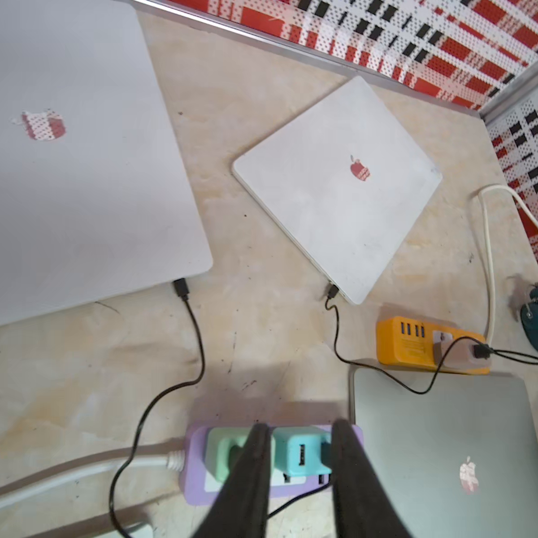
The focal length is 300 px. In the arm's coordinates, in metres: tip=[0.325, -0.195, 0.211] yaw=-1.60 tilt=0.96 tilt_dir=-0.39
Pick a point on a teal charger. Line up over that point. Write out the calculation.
Teal charger: at (297, 454)
Where the gripper would land: (192, 414)
Offset right in the picture ≈ 0.063 m
Offset up in the picture ≈ -0.022 m
Picture right, in the arm's axes = (cos(yaw), sin(yaw)) = (cos(-1.60), sin(-1.60)) = (-0.029, -1.000)
Picture up, in the arm's axes = (-sin(yaw), cos(yaw)) = (1.000, -0.029)
Move = offset right * picture right + offset up * picture up = 0.063 * (-0.029, -1.000) + (-0.022) * (1.000, -0.029) = (-0.024, -0.062) m
New position = tip + move = (0.325, -0.195) + (-0.024, -0.062) = (0.301, -0.257) m
Distance to move = sqrt((-0.024)^2 + (-0.062)^2) = 0.066 m
Lined up before the move (within 0.02 m)? 0.066 >= 0.02, so no
